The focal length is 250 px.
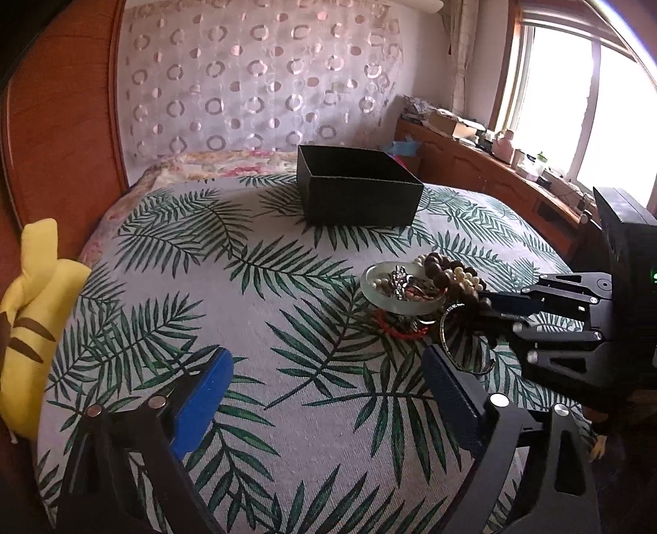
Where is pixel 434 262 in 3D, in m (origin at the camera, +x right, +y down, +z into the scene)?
(0.086, -0.014, 0.192)

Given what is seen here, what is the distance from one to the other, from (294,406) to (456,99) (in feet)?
7.847

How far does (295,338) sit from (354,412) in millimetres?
62

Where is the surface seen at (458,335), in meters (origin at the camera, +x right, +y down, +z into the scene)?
(0.104, 0.045, 0.179)

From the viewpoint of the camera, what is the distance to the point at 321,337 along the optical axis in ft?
0.549

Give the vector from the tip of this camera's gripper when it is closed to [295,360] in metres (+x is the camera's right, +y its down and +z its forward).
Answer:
(-0.021, 0.016, 0.022)

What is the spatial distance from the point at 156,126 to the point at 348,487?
7.572 ft

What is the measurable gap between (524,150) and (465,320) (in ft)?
6.136

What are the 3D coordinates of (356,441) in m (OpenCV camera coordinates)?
(0.015, 0.090, 0.119)

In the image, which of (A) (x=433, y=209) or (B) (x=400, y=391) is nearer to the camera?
(B) (x=400, y=391)

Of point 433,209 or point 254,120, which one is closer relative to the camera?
point 433,209

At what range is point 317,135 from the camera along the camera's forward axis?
74.77 inches

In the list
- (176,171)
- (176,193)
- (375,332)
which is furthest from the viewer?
(176,171)

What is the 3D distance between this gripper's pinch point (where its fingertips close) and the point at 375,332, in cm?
5.6

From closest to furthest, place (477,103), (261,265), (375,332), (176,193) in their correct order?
(375,332)
(261,265)
(176,193)
(477,103)

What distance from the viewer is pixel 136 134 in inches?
52.99

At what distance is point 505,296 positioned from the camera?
0.158 metres

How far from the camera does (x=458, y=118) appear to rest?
53.24 inches

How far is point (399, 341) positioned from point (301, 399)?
3.16 inches

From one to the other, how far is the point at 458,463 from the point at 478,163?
5.524 ft

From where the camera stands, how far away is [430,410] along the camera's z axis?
0.442ft

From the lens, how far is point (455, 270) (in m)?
0.187

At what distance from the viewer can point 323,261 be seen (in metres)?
0.224

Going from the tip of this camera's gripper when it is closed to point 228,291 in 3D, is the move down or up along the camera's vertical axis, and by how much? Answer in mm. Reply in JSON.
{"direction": "up", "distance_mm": 25}

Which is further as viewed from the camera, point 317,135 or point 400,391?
point 317,135

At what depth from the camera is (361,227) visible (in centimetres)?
27.4

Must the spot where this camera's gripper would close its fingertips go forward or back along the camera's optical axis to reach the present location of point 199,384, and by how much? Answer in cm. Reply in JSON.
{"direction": "back", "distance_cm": 5.2}
